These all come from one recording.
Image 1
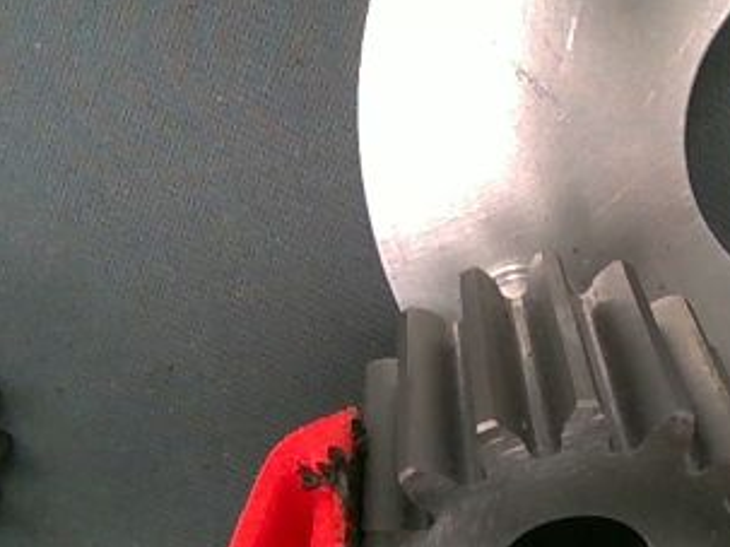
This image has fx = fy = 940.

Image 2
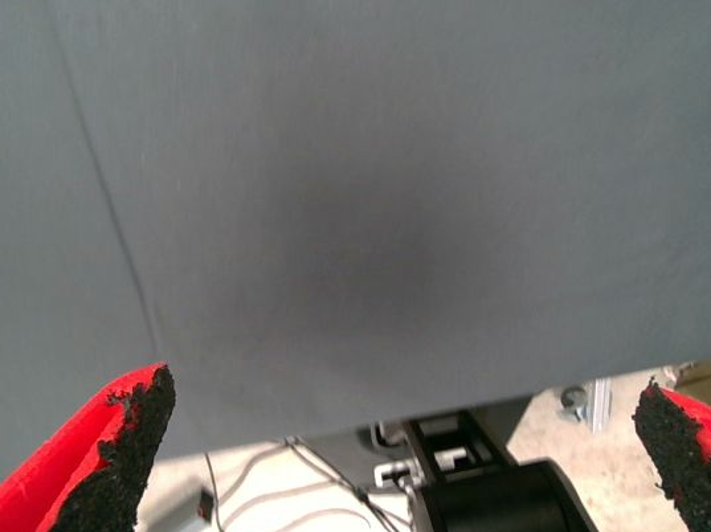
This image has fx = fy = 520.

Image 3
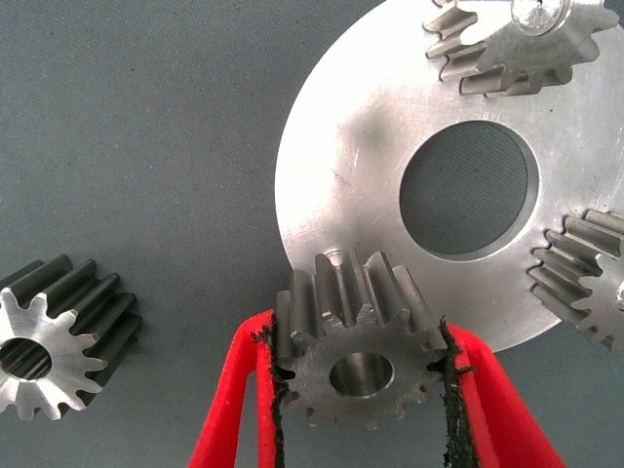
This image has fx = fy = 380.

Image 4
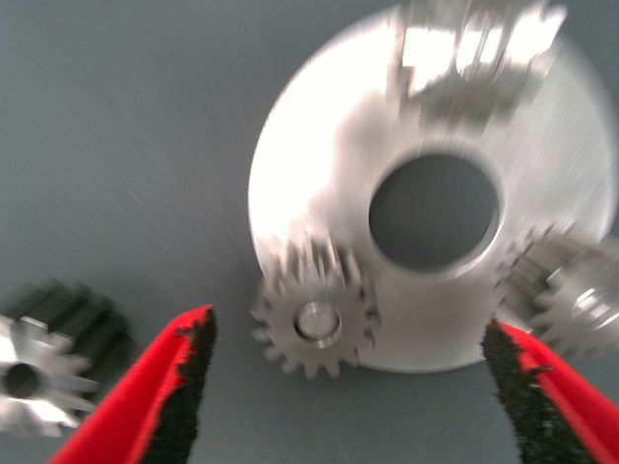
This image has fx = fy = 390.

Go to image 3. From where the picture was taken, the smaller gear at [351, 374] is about 93 millimetres away.
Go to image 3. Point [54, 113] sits 128 millimetres from the camera.
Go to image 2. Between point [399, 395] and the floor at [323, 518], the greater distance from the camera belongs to the floor at [323, 518].
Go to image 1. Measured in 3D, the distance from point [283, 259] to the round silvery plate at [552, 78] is 47 millimetres.
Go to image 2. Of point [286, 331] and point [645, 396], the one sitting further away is point [286, 331].
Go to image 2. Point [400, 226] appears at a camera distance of 261 millimetres.
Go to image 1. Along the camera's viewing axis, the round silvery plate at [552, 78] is 123 millimetres out.
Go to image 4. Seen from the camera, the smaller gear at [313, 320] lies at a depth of 121 millimetres.
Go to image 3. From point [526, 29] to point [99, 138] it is 136 millimetres.
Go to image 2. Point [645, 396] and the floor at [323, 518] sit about 1563 millimetres from each other.
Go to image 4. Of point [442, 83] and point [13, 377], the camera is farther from point [13, 377].
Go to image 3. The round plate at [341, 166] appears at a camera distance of 132 millimetres.
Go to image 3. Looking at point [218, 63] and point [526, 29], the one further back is point [218, 63].
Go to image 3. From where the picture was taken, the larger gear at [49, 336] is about 120 millimetres away.
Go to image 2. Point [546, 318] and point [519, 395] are 53 millimetres apart.
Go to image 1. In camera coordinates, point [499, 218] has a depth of 129 millimetres.
